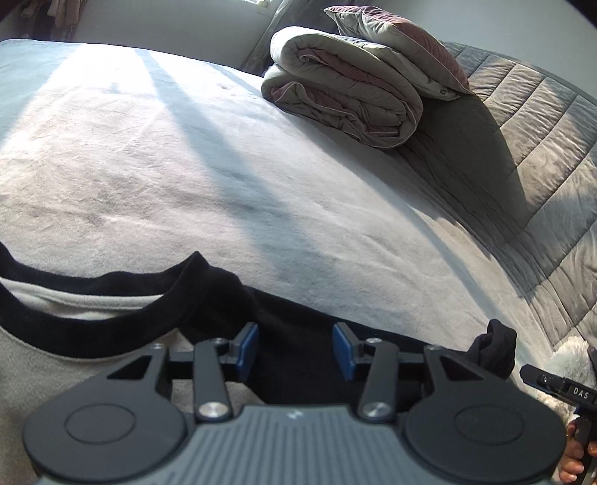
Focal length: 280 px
- Pixel column 88, row 304 is how far from the camera? Tell me briefly.
- About 120mm from the camera.
- Estimate how far from the lens pixel column 72, row 324 is. Tell me briefly.
- Estimated at 102mm.
- Could you estimate how much farther pixel column 490, row 90 is from the camera than pixel column 128, row 327? Tell me briefly.
- Around 531mm deeper.
- Say which is nearer to the lens: pixel column 97, row 206 or pixel column 412, row 113. Tell me briefly.
- Looks like pixel column 97, row 206.
- Could you estimate how far pixel column 283, row 414 is from the camera? Answer in a sentence.
- It's roughly 61mm from the lens.
- If you stretched a string from pixel column 97, row 206 straight to pixel column 128, row 327, how long would it be? Tell me briefly.
- Around 119mm, point to point.
